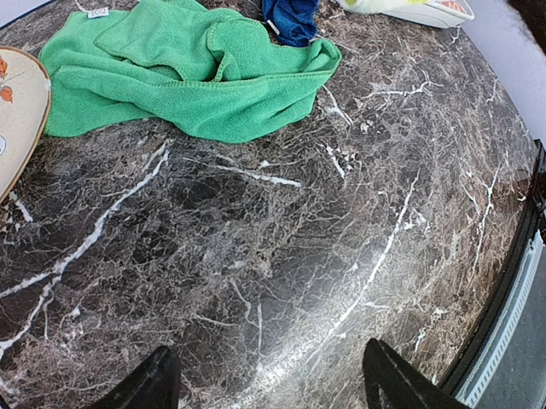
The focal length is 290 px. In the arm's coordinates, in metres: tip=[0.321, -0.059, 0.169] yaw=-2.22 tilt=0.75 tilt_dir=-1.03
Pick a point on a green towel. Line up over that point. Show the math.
Green towel: pixel (177, 61)
Where the gripper would land: (212, 315)
Error right in the picture ≈ -0.049 m
Error up in the picture ≈ 0.212 m
Picture right, in the arm's axes = (cos(yaw), sin(yaw)) = (cos(-2.22), sin(-2.22)) = (-0.605, -0.797)
Picture up, in the arm's axes = (-sin(yaw), cos(yaw)) = (0.797, -0.605)
Move = error right · picture right + error up · picture up = -0.049 · (-0.605, -0.797) + 0.212 · (0.797, -0.605) = (0.199, -0.089) m
New position = tip + move = (0.321, -0.059) + (0.199, -0.089) = (0.520, -0.148) m
Length of the move = √(0.199² + (-0.089)²) = 0.218 m
Already lined up (within 0.02 m)? 0.218 ≥ 0.02, so no
